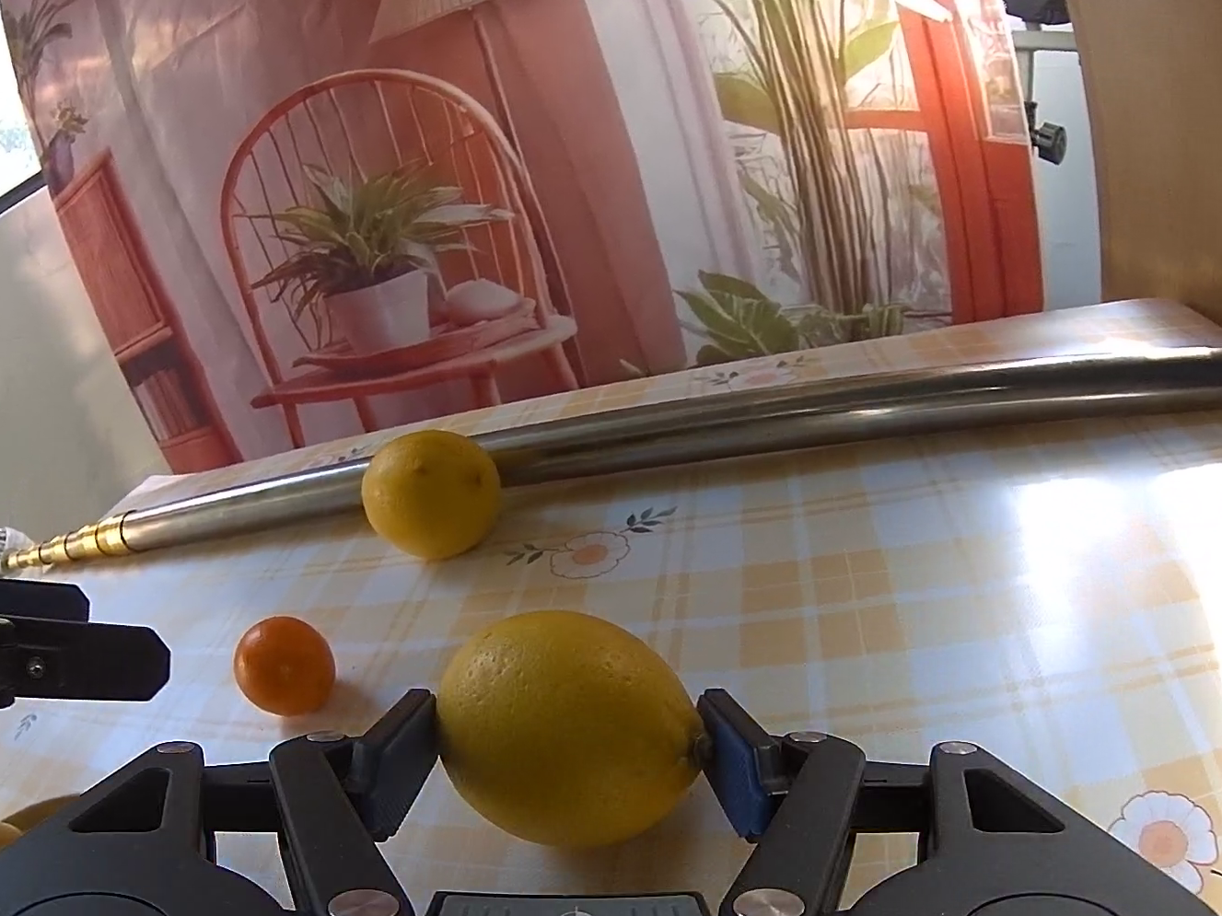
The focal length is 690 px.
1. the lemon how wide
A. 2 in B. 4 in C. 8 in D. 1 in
A
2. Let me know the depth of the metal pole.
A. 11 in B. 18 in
A
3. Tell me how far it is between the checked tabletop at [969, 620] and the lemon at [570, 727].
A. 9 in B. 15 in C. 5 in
C
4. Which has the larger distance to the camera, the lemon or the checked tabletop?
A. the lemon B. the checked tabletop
B
